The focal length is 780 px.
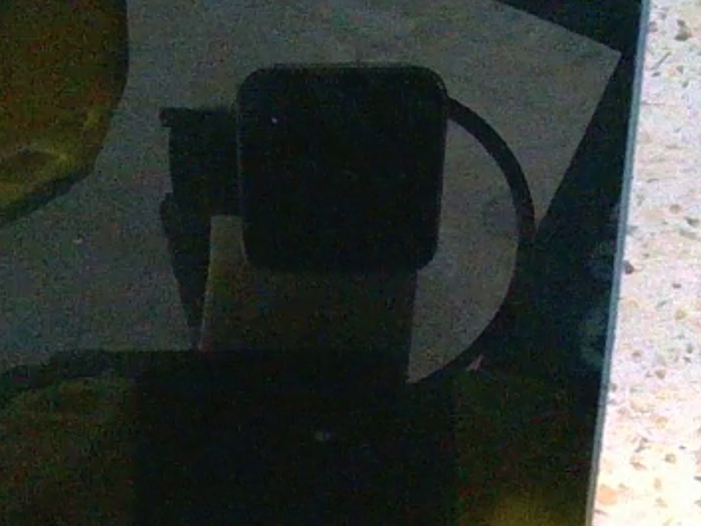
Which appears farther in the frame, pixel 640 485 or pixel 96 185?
pixel 640 485

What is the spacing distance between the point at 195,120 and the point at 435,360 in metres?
0.04

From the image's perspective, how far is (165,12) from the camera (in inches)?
3.07

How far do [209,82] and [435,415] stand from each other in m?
0.04

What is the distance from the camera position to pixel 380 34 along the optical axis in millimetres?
80

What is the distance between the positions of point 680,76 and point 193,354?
0.381 feet

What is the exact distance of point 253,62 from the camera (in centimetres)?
7.9

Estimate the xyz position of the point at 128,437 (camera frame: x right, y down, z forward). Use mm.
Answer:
(-24, 19, 82)

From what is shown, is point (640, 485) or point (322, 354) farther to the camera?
point (640, 485)

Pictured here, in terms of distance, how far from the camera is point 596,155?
3.30 inches

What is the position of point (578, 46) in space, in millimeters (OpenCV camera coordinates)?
(23, -22, 82)

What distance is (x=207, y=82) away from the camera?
0.08m

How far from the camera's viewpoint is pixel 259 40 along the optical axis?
0.08m

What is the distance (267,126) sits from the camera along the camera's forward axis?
80mm

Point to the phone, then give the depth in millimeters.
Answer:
[288,320], 82 millimeters

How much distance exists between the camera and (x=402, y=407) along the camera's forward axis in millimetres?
83

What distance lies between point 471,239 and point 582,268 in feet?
0.04
